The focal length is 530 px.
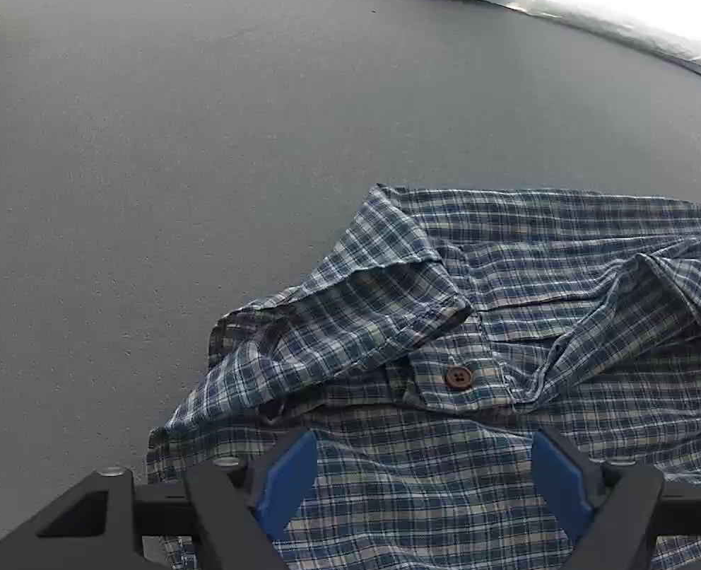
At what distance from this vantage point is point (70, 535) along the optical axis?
0.08 meters

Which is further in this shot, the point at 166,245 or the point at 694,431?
the point at 166,245

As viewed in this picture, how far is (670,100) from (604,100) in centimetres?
9.1

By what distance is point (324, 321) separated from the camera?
9.70 inches

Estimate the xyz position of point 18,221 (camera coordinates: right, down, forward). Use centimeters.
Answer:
(-22.6, -4.5, 30.6)

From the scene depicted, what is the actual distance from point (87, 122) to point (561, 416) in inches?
15.06

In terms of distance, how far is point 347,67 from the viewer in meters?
0.40

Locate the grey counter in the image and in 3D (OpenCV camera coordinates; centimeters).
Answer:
(212, 138), at (-9.7, -10.1, 34.9)

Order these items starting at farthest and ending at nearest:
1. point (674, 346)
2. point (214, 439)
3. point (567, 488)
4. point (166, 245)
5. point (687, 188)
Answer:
1. point (687, 188)
2. point (166, 245)
3. point (674, 346)
4. point (214, 439)
5. point (567, 488)

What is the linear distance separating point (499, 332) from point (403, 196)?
0.325 ft

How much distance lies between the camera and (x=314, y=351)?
0.23 m

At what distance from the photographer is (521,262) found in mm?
285

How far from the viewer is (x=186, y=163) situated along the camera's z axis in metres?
0.33

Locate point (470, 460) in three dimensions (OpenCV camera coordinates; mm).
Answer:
(53, 79, 225)

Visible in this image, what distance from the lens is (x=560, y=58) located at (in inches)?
17.34

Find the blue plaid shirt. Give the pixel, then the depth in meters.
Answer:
[602,335], 0.239 meters

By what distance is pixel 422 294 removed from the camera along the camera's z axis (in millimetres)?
245

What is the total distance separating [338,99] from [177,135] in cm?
12.1

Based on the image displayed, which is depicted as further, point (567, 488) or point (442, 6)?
point (442, 6)
